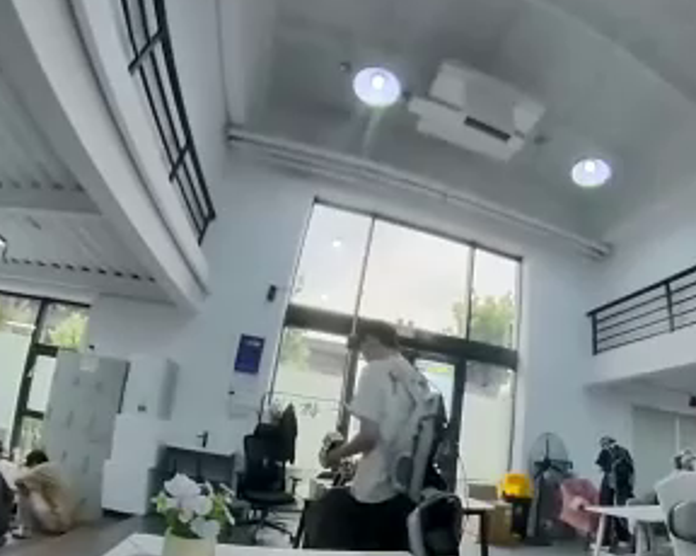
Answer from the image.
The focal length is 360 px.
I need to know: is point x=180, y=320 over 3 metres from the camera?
yes

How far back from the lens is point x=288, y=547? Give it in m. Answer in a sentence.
The estimated depth of point x=288, y=547 from the camera is 2.78 metres.

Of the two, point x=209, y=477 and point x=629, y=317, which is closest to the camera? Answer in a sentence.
The nearer to the camera, of point x=209, y=477 and point x=629, y=317, is point x=209, y=477.

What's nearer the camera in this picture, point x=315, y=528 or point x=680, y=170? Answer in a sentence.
Of point x=315, y=528 and point x=680, y=170, nearest the camera position is point x=315, y=528.

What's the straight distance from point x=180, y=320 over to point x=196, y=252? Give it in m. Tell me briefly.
Straight-line distance, point x=180, y=320 to point x=196, y=252: 0.97 metres.

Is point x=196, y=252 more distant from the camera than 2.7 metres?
yes

